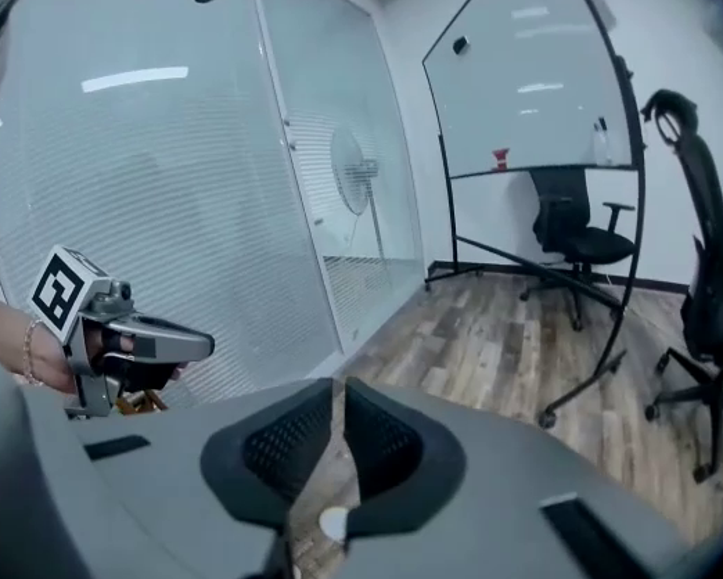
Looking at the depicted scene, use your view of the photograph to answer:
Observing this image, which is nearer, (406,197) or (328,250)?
(328,250)

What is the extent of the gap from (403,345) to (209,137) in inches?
50.77

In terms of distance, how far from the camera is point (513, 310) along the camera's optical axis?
3.864ft

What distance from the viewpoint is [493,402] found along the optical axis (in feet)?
2.35

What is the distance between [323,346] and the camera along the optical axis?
3.349 feet

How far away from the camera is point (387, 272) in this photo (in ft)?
4.43

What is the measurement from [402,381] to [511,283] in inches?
47.53

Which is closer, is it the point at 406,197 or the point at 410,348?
the point at 410,348

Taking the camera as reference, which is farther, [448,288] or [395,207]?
[448,288]

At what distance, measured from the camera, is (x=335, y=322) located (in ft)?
3.44

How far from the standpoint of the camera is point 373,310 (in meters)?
1.28

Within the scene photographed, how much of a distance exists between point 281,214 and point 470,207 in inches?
59.74

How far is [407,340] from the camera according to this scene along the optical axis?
116.7 centimetres

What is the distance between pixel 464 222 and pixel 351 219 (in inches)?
44.87

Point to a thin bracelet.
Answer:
[27,355]

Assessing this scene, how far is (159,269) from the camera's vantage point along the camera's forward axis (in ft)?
1.61

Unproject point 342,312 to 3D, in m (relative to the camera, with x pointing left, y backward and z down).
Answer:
(0.096, -1.080, 0.120)

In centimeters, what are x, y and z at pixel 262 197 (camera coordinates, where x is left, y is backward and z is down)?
(38.4, -71.7, -36.2)
